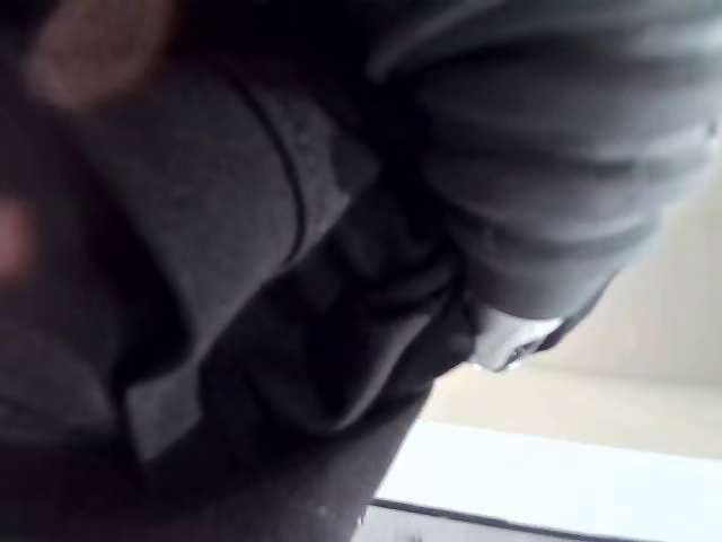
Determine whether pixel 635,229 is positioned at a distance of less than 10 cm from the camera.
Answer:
yes
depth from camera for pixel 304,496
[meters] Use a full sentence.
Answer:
Relative to the camera, pixel 304,496 sits at a depth of 0.06 m.
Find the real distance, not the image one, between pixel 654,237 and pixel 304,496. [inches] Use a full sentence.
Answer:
Taking depth into account, pixel 654,237 and pixel 304,496 are 3 in apart.
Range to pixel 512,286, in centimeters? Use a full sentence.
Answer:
The depth of pixel 512,286 is 8 cm.
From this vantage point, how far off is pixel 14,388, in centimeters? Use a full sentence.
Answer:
Seen from the camera, pixel 14,388 lies at a depth of 4 cm.
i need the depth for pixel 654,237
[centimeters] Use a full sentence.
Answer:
Seen from the camera, pixel 654,237 lies at a depth of 7 cm.
